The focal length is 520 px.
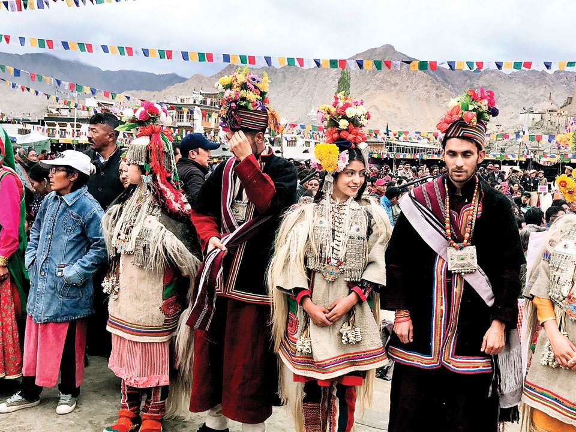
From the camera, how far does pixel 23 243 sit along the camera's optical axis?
4487 mm

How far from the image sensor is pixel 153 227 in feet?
12.2

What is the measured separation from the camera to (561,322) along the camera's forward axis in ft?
8.99

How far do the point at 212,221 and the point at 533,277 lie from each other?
6.82 feet

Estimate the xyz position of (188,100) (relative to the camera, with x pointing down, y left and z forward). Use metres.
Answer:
(-12.52, 10.78, 56.85)

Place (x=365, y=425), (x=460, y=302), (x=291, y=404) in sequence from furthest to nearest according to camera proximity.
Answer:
(x=365, y=425) → (x=291, y=404) → (x=460, y=302)

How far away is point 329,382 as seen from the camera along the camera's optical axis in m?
3.03

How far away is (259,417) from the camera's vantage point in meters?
3.27

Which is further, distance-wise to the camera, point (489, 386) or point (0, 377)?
point (0, 377)

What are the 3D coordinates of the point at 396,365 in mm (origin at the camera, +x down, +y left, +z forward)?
(860, -625, 2958)

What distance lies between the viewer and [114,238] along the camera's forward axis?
3856 mm

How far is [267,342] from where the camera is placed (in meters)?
3.36

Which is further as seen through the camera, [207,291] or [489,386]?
[207,291]

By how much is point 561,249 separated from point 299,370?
1.63 m

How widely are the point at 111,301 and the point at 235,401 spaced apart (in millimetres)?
1239

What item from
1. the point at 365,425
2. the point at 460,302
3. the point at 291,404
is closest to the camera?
the point at 460,302

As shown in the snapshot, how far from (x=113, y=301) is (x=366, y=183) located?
2020 millimetres

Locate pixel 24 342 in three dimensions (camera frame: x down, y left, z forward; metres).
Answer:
(1.03, 2.13, 4.31)

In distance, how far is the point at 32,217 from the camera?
5.26 metres

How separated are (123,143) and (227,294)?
13510mm

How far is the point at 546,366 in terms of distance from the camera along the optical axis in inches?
107

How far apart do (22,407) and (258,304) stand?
7.46ft

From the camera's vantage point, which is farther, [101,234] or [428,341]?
[101,234]
